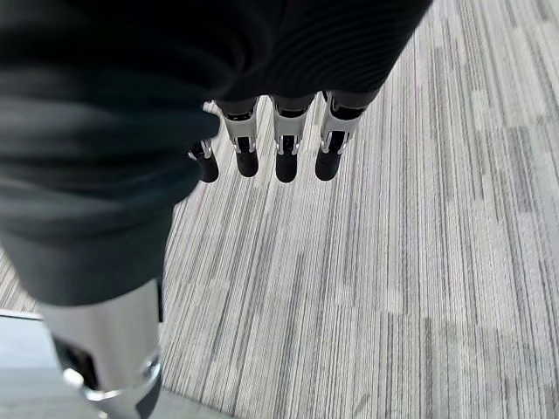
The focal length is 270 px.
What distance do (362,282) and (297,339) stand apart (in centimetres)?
18.4

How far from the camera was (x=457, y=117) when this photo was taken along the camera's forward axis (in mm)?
612

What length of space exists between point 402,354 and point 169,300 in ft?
1.85

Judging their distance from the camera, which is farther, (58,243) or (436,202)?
(436,202)

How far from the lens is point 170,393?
2.091ft

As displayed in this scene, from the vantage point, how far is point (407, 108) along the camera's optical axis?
67.0 centimetres

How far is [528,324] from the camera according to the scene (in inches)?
17.62

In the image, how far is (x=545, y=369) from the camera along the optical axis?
0.42 m

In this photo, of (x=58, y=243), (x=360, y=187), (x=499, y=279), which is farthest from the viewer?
(x=360, y=187)

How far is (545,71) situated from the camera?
0.57 meters

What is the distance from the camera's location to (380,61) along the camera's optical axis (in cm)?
7.2

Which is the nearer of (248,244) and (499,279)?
(499,279)

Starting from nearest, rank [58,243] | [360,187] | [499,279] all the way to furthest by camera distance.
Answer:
[58,243] < [499,279] < [360,187]

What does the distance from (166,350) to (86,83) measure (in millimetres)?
776

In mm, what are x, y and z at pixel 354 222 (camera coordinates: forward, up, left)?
(627, 2, -200)

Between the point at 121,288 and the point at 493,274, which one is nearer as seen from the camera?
the point at 121,288

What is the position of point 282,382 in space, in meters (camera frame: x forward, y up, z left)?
(0.573, -0.330, -0.034)

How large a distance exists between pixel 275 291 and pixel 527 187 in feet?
1.75

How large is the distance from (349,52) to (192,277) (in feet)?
2.43

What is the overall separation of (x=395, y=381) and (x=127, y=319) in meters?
0.57

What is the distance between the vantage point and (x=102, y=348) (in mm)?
64

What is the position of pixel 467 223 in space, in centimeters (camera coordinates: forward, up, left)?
(53.3, -0.2, -38.6)

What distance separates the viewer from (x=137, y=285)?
0.07 metres
